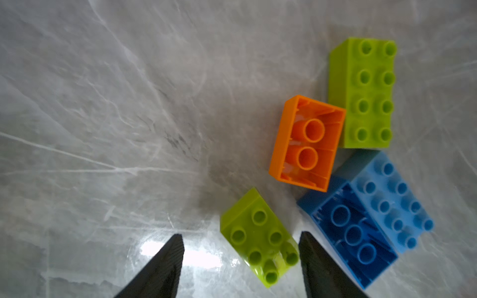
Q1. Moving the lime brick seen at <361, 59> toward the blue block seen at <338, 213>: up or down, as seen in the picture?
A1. down

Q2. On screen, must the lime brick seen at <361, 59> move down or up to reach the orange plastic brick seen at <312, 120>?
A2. down

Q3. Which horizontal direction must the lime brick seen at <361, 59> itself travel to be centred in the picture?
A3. left

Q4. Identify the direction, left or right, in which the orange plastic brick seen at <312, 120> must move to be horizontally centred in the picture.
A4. left

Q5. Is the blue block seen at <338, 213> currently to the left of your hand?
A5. nope

